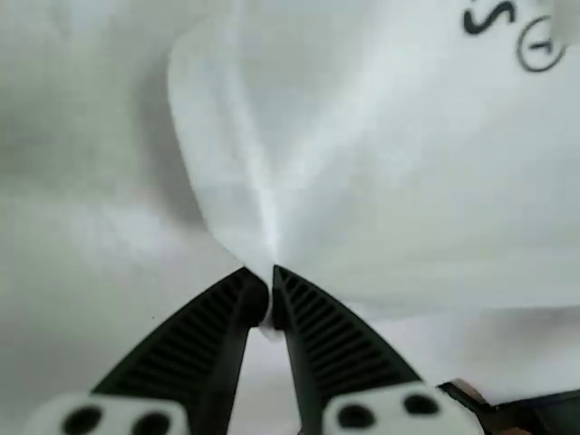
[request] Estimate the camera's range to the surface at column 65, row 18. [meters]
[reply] 0.105 meters.
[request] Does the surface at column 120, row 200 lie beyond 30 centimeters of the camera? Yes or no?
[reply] No.
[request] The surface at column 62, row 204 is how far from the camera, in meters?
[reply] 0.137 meters.
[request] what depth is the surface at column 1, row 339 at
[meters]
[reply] 0.174 meters.
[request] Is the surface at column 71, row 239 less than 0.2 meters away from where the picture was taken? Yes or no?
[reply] Yes.
